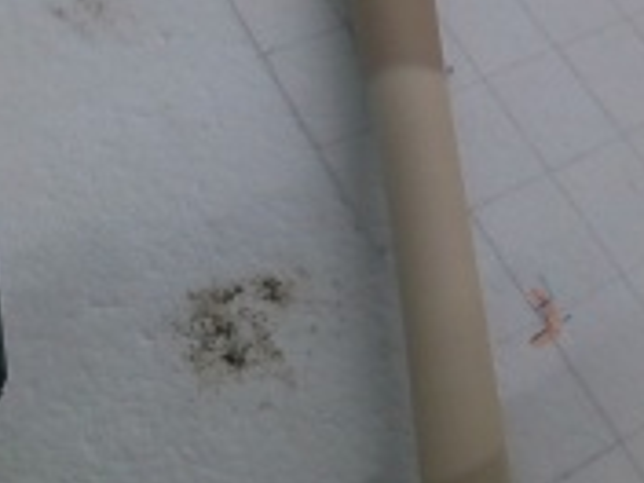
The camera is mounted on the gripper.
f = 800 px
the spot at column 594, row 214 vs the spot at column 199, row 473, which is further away I think the spot at column 594, row 214.
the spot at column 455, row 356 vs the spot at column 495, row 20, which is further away I think the spot at column 495, row 20.
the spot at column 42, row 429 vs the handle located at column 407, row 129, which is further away I think the handle located at column 407, row 129.
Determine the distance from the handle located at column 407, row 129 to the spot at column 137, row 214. ~0.06 m
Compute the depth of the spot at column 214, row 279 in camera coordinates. It's roughly 0.14 m from the lens.
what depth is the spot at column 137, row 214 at 0.14 m.
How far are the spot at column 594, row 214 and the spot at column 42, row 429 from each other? 0.11 m or so.
